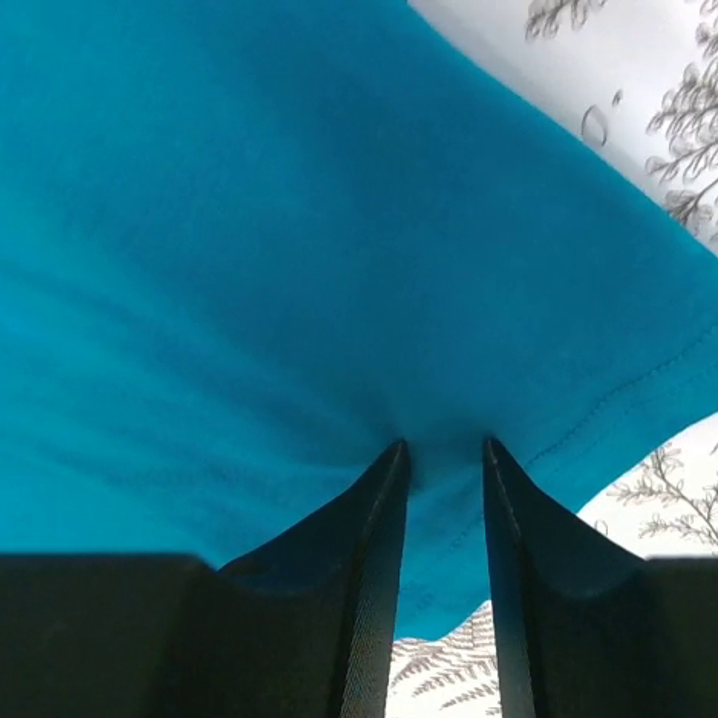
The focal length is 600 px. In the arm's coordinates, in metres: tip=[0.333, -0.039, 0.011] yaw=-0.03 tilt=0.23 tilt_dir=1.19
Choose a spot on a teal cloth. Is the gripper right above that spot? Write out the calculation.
Teal cloth: at (273, 244)
Where the gripper would land: (443, 451)
Error right in the picture ≈ -0.032 m
Error up in the picture ≈ 0.056 m
Picture right, in the arm's axes = (cos(yaw), sin(yaw)) = (cos(-0.03), sin(-0.03)) = (1.000, -0.030)
Picture up, in the arm's axes = (-sin(yaw), cos(yaw)) = (0.030, 1.000)
Move = error right * picture right + error up * picture up = -0.032 * (1.000, -0.030) + 0.056 * (0.030, 1.000) = (-0.030, 0.057) m
New position = tip + move = (0.333, -0.039) + (-0.030, 0.057) = (0.303, 0.018) m
Distance to move = sqrt((-0.030)^2 + 0.057^2) = 0.064 m
Lined up (within 0.02 m)? 0.064 >= 0.02, so no
